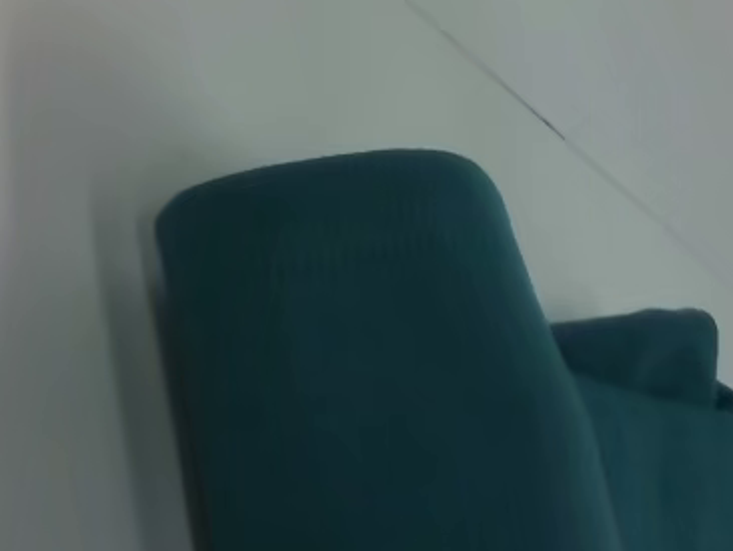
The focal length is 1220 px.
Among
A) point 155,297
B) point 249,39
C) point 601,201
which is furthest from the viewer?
point 601,201

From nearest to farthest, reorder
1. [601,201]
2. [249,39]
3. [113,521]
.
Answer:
[113,521] → [249,39] → [601,201]

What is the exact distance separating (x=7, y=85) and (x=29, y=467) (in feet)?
0.240

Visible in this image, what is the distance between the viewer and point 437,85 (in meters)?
0.385

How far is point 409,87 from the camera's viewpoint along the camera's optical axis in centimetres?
36.7

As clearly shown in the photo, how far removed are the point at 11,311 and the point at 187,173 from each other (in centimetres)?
6.6

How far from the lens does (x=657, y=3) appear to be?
0.669m

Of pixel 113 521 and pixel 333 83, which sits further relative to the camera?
pixel 333 83

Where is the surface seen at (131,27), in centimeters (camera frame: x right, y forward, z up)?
(-5.0, 25.9, 5.3)

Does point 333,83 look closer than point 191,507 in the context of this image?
No

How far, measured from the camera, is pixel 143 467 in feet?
0.688

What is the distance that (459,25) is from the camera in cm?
41.8

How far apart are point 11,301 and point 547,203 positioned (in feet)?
0.846

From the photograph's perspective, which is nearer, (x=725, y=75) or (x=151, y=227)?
(x=151, y=227)

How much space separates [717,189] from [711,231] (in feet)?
0.161

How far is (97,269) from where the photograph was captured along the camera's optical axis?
0.220m

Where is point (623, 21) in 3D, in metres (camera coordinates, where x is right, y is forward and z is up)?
(0.121, 0.596, 0.120)

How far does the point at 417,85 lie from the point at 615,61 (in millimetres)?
216

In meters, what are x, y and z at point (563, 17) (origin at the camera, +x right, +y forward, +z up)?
(0.081, 0.520, 0.107)

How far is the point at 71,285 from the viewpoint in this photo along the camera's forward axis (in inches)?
8.36

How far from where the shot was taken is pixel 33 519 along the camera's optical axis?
0.606ft

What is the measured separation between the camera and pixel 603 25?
566mm

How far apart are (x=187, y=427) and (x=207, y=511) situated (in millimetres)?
17
